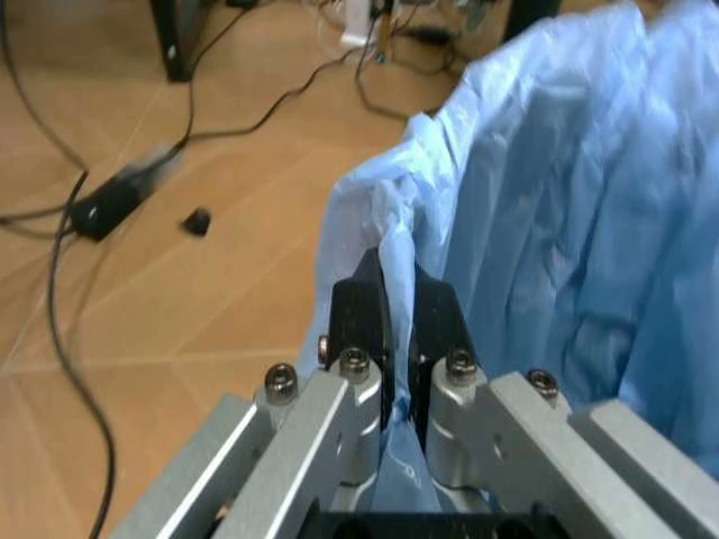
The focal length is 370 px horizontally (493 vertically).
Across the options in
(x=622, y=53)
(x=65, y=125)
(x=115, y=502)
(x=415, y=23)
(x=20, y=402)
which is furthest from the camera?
(x=415, y=23)

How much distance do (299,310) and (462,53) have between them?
90.6 cm

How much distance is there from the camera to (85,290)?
1.713ft

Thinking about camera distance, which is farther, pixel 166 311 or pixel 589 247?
pixel 166 311

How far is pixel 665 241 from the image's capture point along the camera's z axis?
155 millimetres

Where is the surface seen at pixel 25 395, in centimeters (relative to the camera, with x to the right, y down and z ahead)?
(-40.2, 11.2, 42.9)

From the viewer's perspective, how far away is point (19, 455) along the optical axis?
39.2 centimetres

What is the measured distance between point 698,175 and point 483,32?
4.129 feet

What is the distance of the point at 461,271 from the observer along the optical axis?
0.168 m

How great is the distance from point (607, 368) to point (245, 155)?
2.280ft

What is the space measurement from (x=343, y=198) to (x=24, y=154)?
2.937 feet

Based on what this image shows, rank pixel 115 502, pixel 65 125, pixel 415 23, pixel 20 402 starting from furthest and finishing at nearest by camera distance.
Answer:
pixel 415 23 → pixel 65 125 → pixel 20 402 → pixel 115 502

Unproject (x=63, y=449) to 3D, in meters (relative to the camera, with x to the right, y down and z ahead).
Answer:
(-0.330, 0.148, 0.397)

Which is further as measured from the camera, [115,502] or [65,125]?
[65,125]

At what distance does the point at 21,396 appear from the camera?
1.403 feet

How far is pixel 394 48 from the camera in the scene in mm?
1100

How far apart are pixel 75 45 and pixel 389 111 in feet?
2.969

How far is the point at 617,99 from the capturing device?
0.152 metres

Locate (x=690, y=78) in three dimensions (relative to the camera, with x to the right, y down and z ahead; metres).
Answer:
(0.140, -0.062, 0.153)

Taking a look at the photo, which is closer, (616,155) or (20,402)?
(616,155)

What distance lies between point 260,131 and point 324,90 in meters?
0.215

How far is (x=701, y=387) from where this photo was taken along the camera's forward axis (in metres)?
0.157

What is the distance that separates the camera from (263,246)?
23.17 inches
